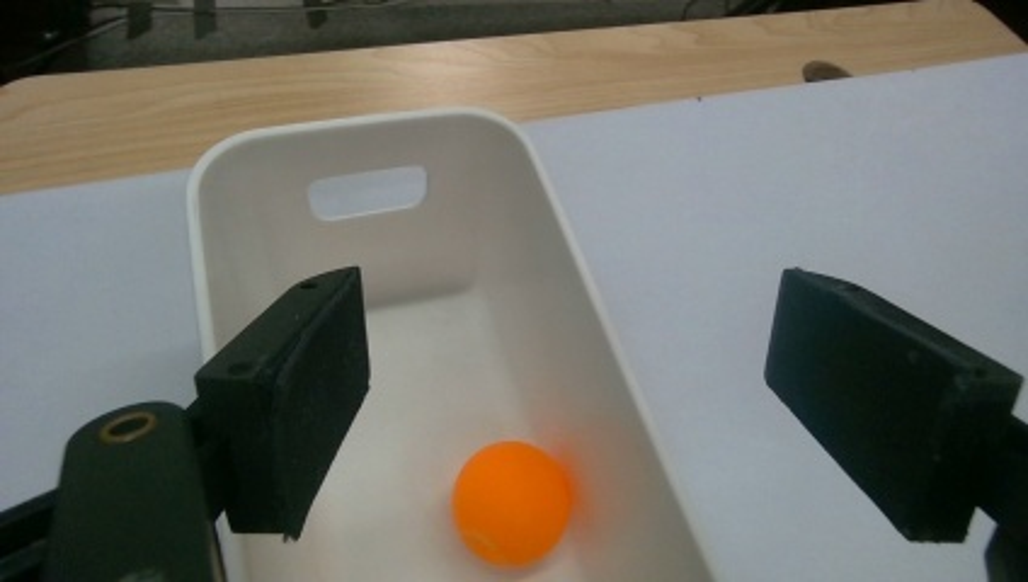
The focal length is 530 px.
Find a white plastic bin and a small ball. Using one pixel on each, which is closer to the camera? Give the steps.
White plastic bin: pixel (570, 243), depth: about 15.0 cm
Small ball: pixel (512, 503), depth: about 18.9 cm
Depths: 15.0 < 18.9
Closer: white plastic bin
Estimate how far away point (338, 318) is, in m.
0.086
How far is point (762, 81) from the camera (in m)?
0.406
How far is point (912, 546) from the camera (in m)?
0.224
